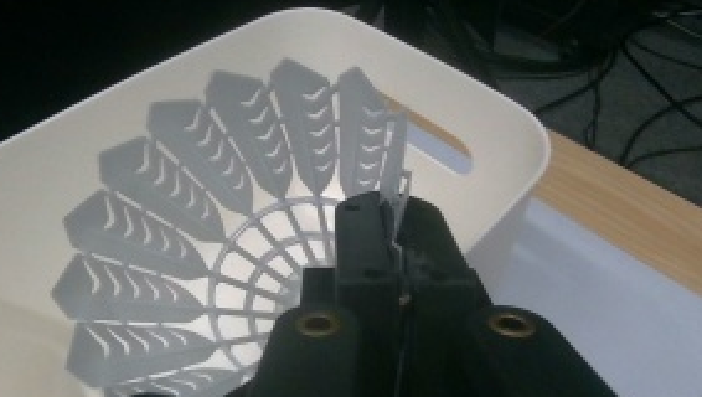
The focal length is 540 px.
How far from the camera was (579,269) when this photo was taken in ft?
1.194

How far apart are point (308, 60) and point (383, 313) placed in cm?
27.3

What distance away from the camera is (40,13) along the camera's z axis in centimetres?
108.6

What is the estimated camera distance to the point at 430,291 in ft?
0.258

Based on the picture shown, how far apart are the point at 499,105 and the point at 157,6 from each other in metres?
1.180

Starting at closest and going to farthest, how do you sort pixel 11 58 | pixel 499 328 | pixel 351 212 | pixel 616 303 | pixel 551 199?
1. pixel 499 328
2. pixel 351 212
3. pixel 616 303
4. pixel 551 199
5. pixel 11 58

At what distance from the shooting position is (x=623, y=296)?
0.349 metres

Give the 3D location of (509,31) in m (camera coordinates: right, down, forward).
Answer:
(0.472, -0.499, 1.637)

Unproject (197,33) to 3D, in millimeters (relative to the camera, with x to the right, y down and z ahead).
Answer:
(-387, -414, 1346)

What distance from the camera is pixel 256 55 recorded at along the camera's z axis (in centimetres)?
31.2

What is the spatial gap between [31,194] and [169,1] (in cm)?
112.4

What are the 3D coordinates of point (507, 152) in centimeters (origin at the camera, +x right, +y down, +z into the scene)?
(7.5, -2.2, 26.4)

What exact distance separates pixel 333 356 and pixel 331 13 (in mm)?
270

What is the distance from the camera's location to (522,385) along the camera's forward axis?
6.1 cm

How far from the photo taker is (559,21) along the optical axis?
144.4 centimetres

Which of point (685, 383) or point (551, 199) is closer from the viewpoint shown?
point (685, 383)

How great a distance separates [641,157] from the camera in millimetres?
1329

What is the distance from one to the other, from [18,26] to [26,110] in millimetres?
192

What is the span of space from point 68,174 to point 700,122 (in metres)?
1.540

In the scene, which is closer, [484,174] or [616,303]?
[484,174]

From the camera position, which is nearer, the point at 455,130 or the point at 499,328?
the point at 499,328

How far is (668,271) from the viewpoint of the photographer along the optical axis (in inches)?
15.23

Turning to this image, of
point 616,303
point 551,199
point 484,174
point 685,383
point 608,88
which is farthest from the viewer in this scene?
point 608,88
